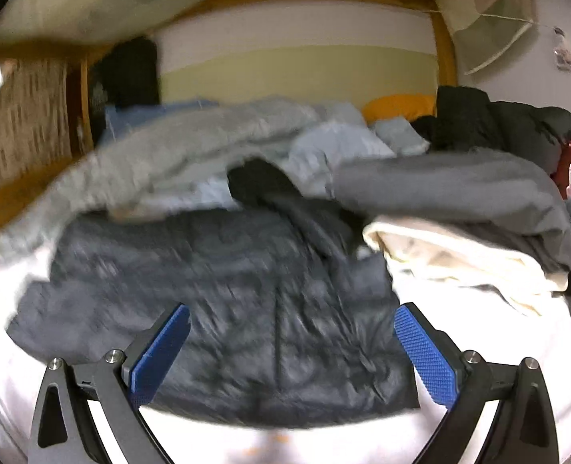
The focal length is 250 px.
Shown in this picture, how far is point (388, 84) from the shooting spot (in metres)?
0.955

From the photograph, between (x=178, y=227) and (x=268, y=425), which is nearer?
(x=268, y=425)

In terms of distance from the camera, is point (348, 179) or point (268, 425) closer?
point (268, 425)

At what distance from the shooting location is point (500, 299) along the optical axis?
7.67 inches

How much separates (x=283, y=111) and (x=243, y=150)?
0.197 m

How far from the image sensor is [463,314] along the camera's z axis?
0.203m

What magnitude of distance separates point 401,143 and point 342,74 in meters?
0.524

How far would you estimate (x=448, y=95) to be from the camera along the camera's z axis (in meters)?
0.494

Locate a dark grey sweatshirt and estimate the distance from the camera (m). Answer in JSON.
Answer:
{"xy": [454, 190], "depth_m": 0.215}

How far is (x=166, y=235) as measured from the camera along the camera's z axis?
42.9 centimetres

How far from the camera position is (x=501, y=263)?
0.191 meters

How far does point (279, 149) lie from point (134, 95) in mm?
906

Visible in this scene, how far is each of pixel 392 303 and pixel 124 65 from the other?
4.860 ft

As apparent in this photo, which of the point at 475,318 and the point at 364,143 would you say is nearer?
the point at 475,318

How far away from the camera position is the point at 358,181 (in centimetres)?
29.5

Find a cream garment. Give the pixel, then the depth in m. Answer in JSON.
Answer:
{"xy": [454, 263], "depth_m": 0.245}

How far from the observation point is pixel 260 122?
756mm

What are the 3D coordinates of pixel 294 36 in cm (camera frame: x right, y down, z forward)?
(3.3, -91.7, 88.1)

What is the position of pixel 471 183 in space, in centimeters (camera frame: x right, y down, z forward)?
(20.3, -5.3, 20.9)
